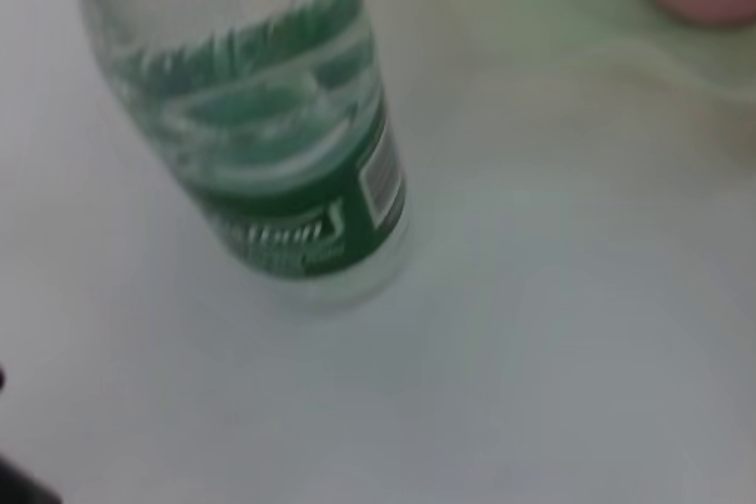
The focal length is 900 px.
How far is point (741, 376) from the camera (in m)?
0.278
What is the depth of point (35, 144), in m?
0.313
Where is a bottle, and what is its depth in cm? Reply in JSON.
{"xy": [257, 94], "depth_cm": 18.7}
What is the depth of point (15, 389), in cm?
28.5
